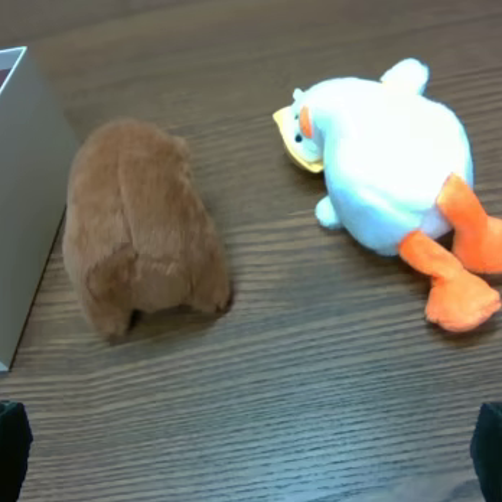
### How far should I advance the hand so its fingertips are level with the brown plush, in cm?
12.2cm

### how should the end effector move to reach the white duck-ish toy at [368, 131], relative to itself
Answer in cm.
right: 6.1cm, up: 3.2cm and forward: 16.6cm

### My fingers vs the brown plush: how far apart, left to right, in cm?
left: 4.6cm

